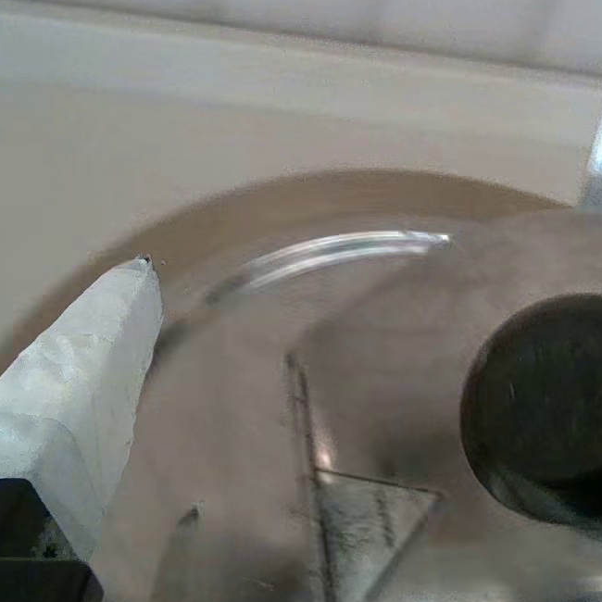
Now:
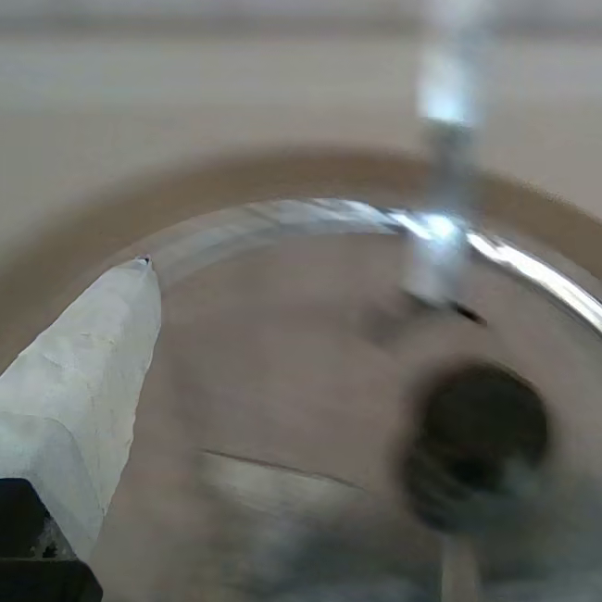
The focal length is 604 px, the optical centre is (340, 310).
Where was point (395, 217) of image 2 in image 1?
moved
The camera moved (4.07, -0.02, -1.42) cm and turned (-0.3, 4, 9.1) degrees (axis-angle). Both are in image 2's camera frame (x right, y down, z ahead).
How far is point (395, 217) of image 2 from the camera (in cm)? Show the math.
In image 1: it moved, so can't triangulate
Depth by eye ≈ 26.2 cm
